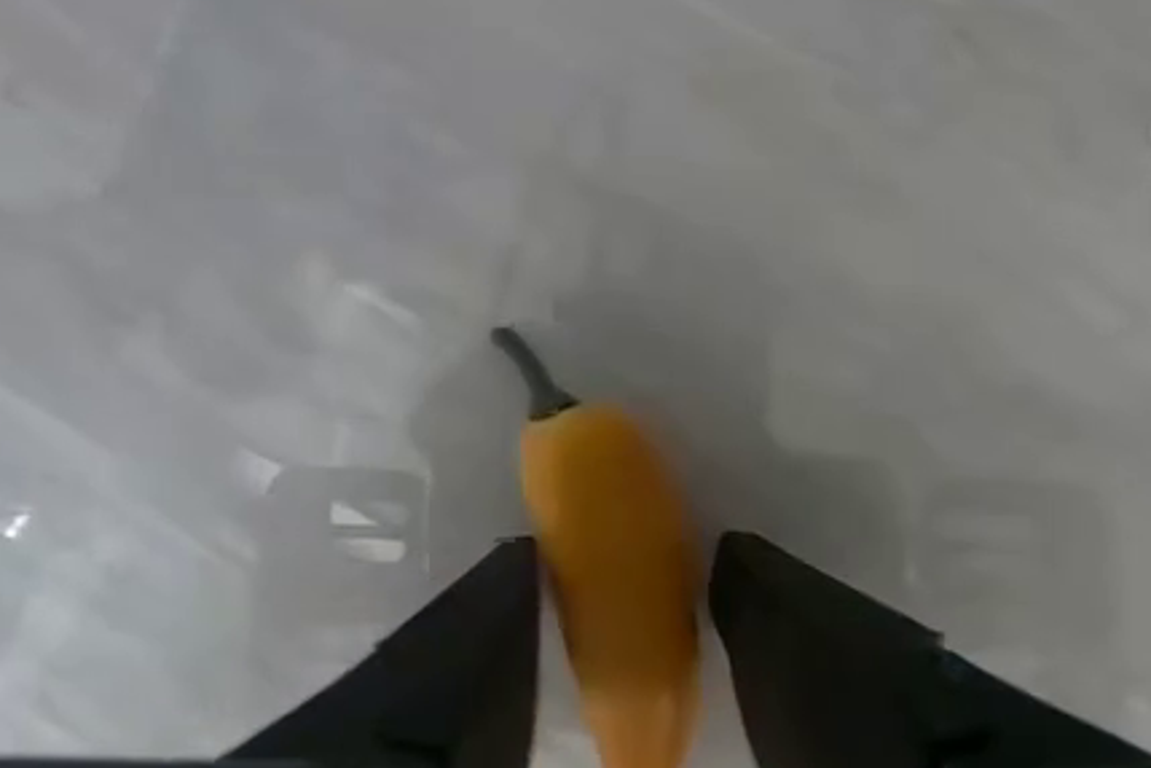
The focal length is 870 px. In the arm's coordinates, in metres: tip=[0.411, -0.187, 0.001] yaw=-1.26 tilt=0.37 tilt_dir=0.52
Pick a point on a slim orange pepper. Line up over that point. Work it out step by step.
Slim orange pepper: at (613, 573)
Where the gripper would land: (645, 584)
Gap right in the image ≈ -0.004 m
Gap up in the image ≈ 0.004 m
Image right, in the arm's axes = (cos(yaw), sin(yaw)) = (cos(-1.26), sin(-1.26)) = (0.306, -0.952)
Image up, in the arm's axes = (-sin(yaw), cos(yaw)) = (0.952, 0.306)
Move = gap right × image right + gap up × image up = -0.004 × (0.306, -0.952) + 0.004 × (0.952, 0.306) = (0.003, 0.005) m
Target = tip + move = (0.411, -0.187) + (0.003, 0.005) = (0.414, -0.182) m
Length of the move = √(0.003² + 0.005²) = 0.006 m
Lined up before moving (within 0.02 m)? 0.006 < 0.02, so yes
